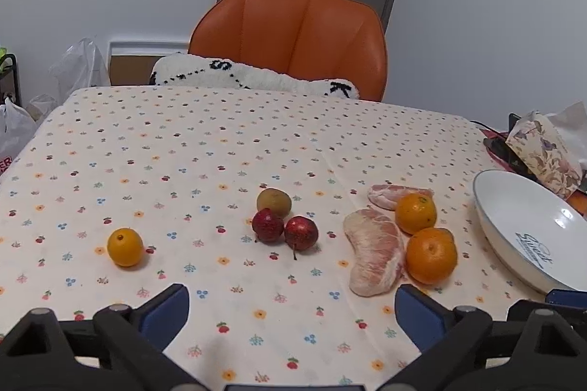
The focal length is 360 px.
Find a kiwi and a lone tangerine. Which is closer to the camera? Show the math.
Kiwi: pixel (273, 202), depth: about 28.0 cm
Lone tangerine: pixel (125, 247), depth: about 21.2 cm
Comparison: 21.2 < 28.0
Answer: lone tangerine
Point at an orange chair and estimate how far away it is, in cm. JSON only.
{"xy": [290, 36], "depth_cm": 82.8}
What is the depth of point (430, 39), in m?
1.407
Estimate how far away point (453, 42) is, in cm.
127.8
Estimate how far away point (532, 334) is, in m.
0.074
